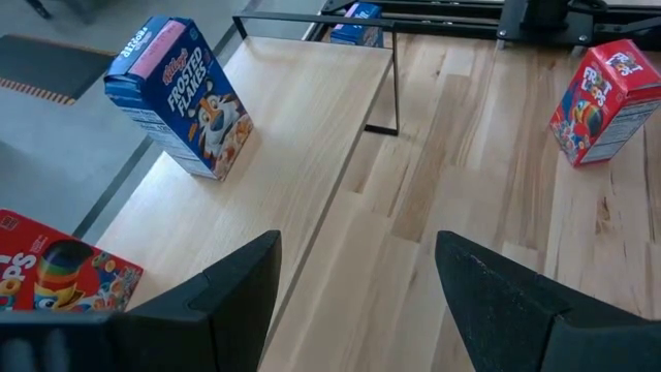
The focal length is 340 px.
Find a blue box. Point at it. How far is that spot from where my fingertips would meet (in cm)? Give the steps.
Where the fingertips would meet: pixel (363, 247), depth: about 11.0 cm
Blue box: pixel (186, 98), depth: about 25.4 cm
Forward = object depth - fingertip depth = 25.4 - 11.0 = 14.4 cm
Right of the fingertips: about -12.2 cm
Down from the fingertips: about -8.8 cm
Straight-line distance = sqrt(forward^2 + right^2 + down^2) = sqrt(14.4^2 + (-12.2)^2 + (-8.8)^2) = 20.8 cm
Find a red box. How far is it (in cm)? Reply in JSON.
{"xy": [57, 274], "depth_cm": 21.7}
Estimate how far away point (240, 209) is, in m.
0.30
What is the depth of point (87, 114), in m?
2.08
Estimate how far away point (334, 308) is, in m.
0.38
